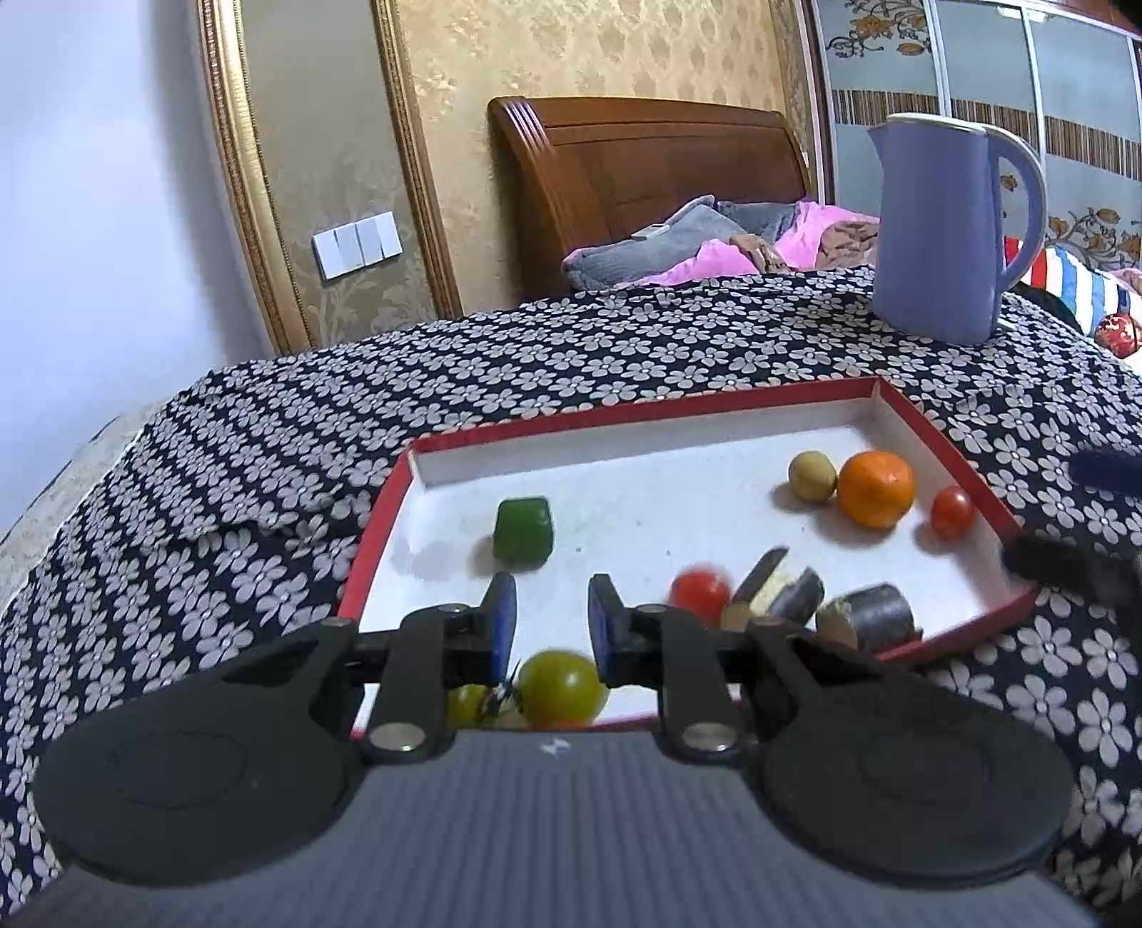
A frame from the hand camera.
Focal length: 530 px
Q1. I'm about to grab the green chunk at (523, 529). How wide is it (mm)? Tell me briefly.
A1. The green chunk at (523, 529) measures 30 mm across.

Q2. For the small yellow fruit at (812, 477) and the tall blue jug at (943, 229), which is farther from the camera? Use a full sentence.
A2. Of the small yellow fruit at (812, 477) and the tall blue jug at (943, 229), the camera is farther from the tall blue jug.

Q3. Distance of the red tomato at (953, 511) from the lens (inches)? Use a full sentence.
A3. The camera is separated from the red tomato at (953, 511) by 8.5 in.

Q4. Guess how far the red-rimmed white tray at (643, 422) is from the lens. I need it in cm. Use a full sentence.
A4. The estimated depth of the red-rimmed white tray at (643, 422) from the camera is 31.7 cm.

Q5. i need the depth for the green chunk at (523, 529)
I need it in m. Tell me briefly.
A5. The depth of the green chunk at (523, 529) is 0.257 m.

